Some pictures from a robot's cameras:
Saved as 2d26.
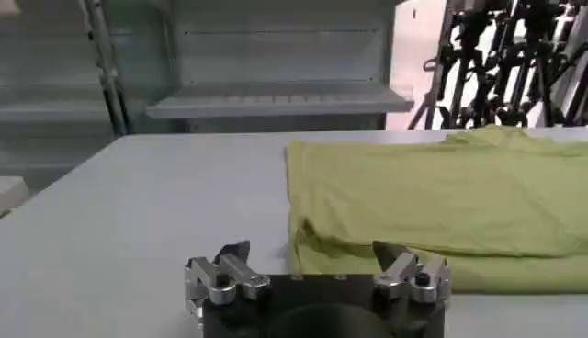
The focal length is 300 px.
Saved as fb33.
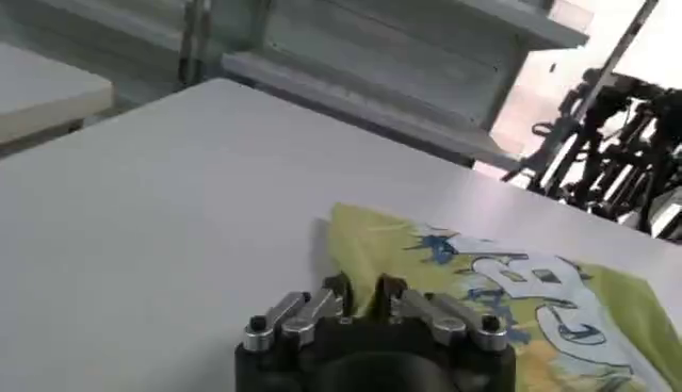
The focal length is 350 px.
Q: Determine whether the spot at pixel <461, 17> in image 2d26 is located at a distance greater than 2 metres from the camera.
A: no
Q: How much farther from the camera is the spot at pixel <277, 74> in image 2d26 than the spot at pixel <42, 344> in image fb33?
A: 1.19 metres
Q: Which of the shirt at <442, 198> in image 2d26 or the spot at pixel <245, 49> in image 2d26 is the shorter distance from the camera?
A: the shirt at <442, 198> in image 2d26
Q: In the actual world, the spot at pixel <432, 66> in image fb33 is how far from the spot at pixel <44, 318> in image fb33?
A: 1.20 metres
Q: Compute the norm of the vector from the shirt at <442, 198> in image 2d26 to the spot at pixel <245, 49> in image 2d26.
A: 1.13 metres
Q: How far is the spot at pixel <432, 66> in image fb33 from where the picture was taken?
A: 1.16 metres
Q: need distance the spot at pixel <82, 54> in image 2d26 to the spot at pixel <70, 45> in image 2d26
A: 0.05 metres
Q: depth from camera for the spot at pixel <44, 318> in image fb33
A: 0.14 metres
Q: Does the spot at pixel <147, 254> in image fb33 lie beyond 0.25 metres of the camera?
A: no
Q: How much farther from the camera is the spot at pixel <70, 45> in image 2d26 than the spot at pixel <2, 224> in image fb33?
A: 1.07 metres
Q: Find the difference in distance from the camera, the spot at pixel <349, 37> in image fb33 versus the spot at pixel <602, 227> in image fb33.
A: 0.69 metres
